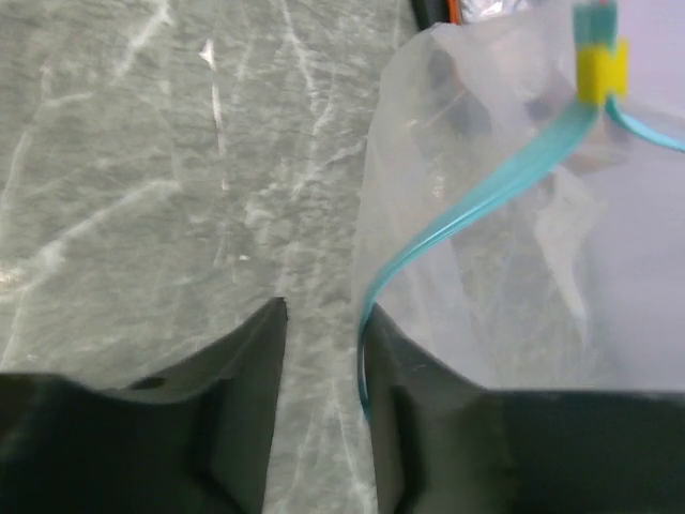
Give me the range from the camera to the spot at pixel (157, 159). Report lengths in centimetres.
29.2

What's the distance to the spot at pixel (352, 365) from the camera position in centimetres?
36.3

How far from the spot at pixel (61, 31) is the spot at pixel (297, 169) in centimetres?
18.4

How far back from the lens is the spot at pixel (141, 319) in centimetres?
27.1

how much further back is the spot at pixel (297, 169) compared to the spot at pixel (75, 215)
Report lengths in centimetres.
10.1

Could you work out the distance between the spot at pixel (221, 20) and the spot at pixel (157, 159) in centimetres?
13.5

